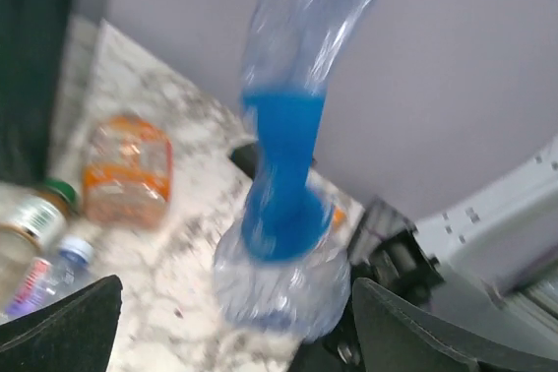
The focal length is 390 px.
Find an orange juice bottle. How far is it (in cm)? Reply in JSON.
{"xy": [127, 173], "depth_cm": 45.3}
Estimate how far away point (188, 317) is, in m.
0.446
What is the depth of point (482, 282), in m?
0.766
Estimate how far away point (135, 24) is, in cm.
81.3
